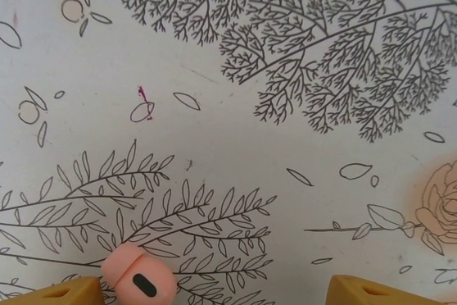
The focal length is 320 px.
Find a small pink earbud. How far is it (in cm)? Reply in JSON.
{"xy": [142, 282], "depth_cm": 8.8}
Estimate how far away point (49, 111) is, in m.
0.09
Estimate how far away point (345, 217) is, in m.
0.09
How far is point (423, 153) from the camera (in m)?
0.09
